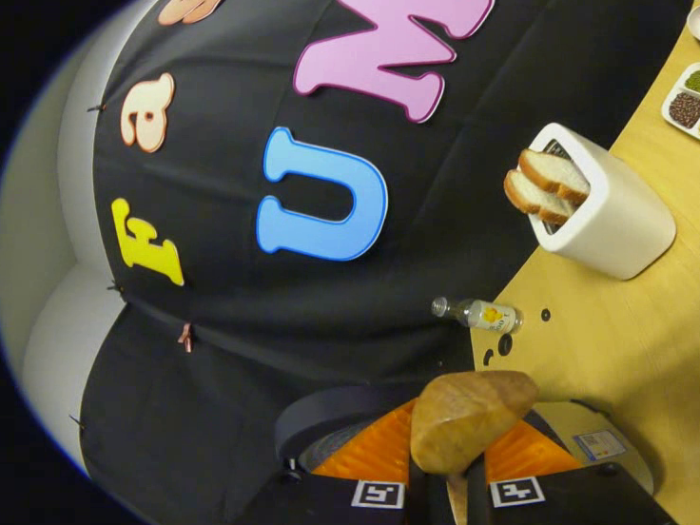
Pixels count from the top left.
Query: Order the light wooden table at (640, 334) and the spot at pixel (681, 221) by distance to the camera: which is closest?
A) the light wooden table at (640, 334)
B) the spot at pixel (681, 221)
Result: B) the spot at pixel (681, 221)
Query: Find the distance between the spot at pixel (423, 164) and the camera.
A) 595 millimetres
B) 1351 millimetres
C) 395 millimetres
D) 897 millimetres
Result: A) 595 millimetres
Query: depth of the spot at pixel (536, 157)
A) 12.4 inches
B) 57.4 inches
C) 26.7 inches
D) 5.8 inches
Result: A) 12.4 inches
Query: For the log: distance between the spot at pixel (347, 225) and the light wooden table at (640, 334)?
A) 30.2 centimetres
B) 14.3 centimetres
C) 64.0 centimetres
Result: C) 64.0 centimetres
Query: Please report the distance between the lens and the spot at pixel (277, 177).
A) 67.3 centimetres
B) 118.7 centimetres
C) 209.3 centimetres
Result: A) 67.3 centimetres
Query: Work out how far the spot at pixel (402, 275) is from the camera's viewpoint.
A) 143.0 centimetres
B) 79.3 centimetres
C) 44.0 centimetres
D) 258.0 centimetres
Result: B) 79.3 centimetres
